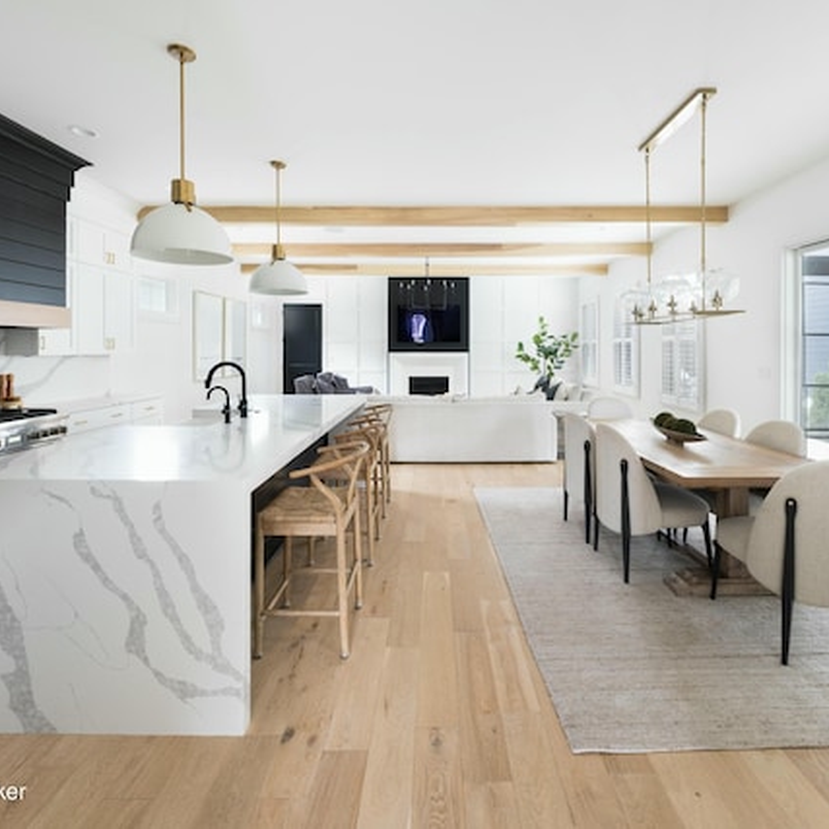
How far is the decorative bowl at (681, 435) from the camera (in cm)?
341.6
